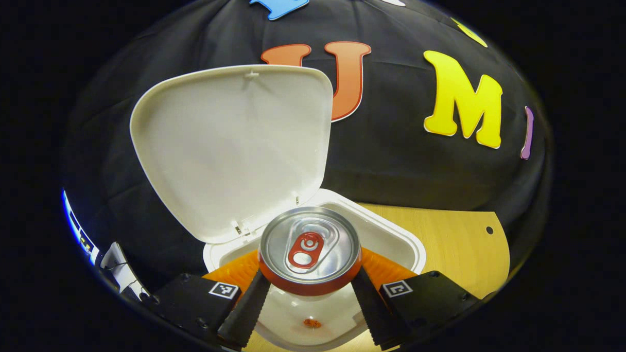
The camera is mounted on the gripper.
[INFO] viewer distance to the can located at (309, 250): 9.1cm
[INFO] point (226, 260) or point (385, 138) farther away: point (385, 138)
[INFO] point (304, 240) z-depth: 9.6cm
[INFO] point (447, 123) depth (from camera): 32.9cm
